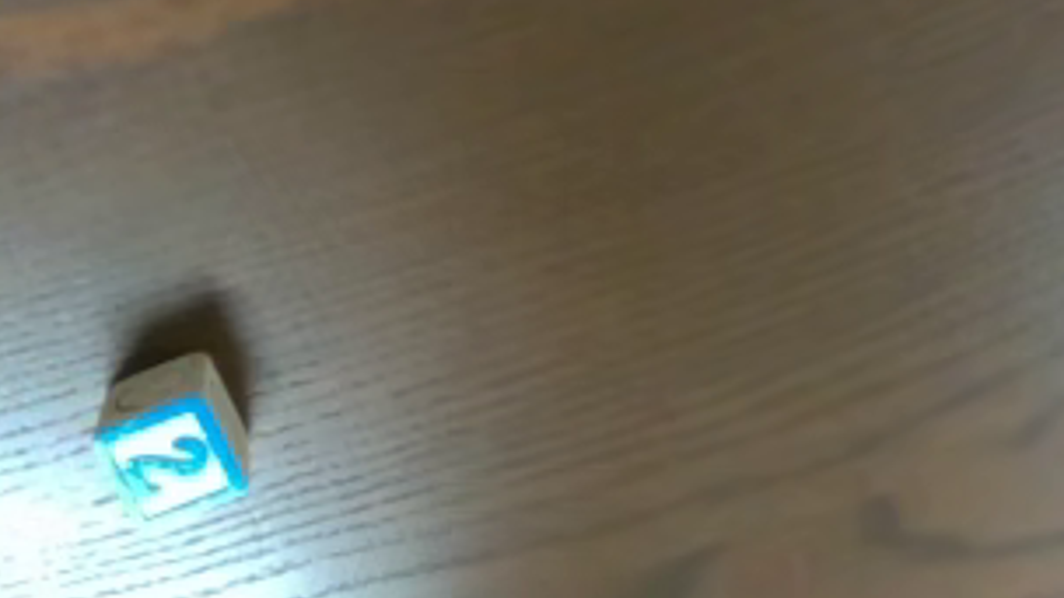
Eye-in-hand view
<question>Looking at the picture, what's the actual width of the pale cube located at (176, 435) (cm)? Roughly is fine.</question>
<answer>3</answer>
